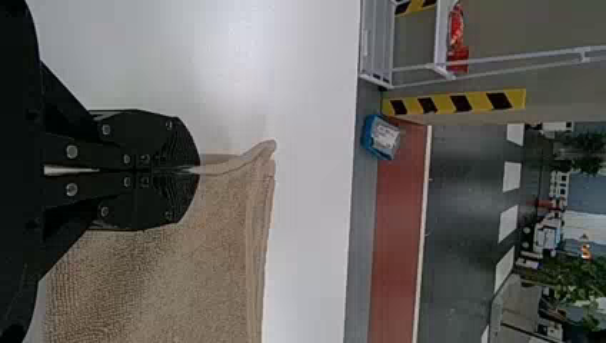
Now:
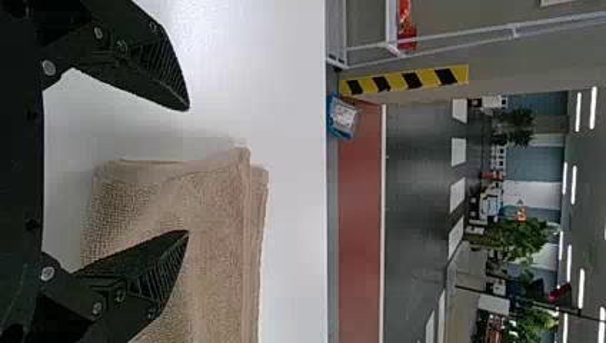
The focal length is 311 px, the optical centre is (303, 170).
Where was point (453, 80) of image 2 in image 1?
[508, 105]
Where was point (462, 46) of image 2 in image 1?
[519, 70]
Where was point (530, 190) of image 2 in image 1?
[598, 224]
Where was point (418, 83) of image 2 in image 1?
[467, 106]
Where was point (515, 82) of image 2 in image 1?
[581, 109]
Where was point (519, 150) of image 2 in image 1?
[585, 179]
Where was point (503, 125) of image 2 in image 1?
[567, 150]
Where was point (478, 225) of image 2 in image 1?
[531, 258]
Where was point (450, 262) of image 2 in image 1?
[496, 296]
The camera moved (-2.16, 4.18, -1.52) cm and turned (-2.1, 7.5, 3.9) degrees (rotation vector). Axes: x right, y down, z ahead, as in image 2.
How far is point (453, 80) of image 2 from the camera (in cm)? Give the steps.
In image 1: (508, 105)
Lens distortion: small
Corrected for the turn = (508, 105) rotated by (2.1, -7.5, -3.9) degrees = (451, 86)
Disparity in y = 86 − 80 = 6 px, too small to triangulate
Estimated depth ≈ 172.7 cm
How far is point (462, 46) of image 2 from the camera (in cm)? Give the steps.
In image 1: (519, 70)
Lens distortion: small
Corrected for the turn = (519, 70) rotated by (2.1, -7.5, -3.9) degrees = (459, 53)
Disparity in y = 53 − 46 = 7 px, too small to triangulate
Estimated depth ≈ 156.8 cm
